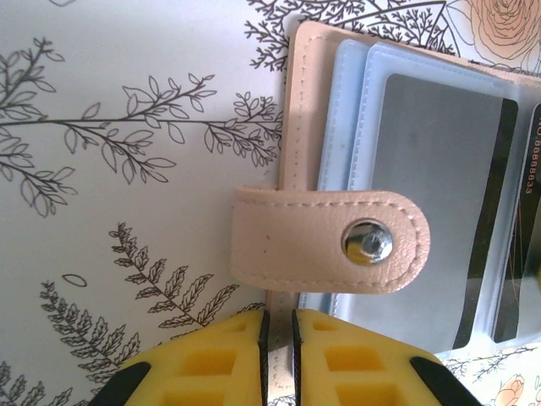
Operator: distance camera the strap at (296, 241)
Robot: 7.1 centimetres
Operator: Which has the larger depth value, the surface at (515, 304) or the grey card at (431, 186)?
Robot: the surface at (515, 304)
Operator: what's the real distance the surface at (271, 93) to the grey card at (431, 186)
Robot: 5.4 centimetres
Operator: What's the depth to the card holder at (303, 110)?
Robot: 8.3 centimetres
